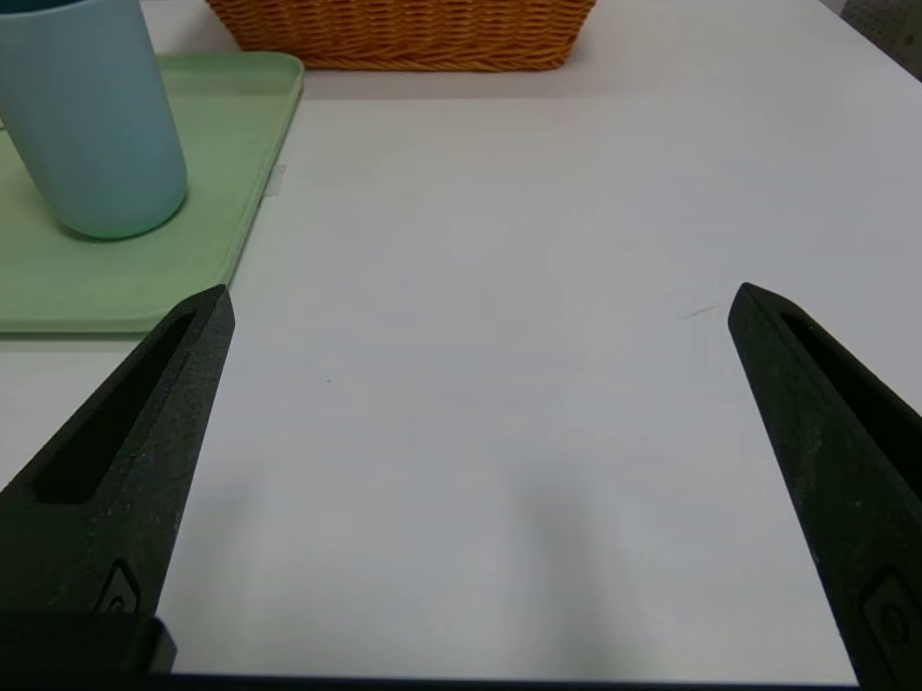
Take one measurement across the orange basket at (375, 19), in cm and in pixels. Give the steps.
True span ≈ 23.4 cm
Edge pixels: (220, 19), (585, 19)
Apparent span = 585 - 220 = 365 px
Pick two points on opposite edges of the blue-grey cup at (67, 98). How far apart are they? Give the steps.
True span ≈ 6.7 cm
Edge pixels: (8, 131), (153, 53)
Apparent span = √((153 - 8)² + (131 - 53)²) = 165 px
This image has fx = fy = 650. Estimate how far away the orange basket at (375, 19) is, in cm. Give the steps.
Depth = focal length × true span / apparent span = 650 × 23.4 / 365 = 41.7 cm
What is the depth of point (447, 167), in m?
0.353
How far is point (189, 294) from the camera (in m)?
0.280
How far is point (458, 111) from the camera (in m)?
0.400
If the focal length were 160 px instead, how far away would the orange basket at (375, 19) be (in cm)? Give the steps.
Depth = focal length × true span / apparent span = 160 × 23.4 / 365 = 10.3 cm
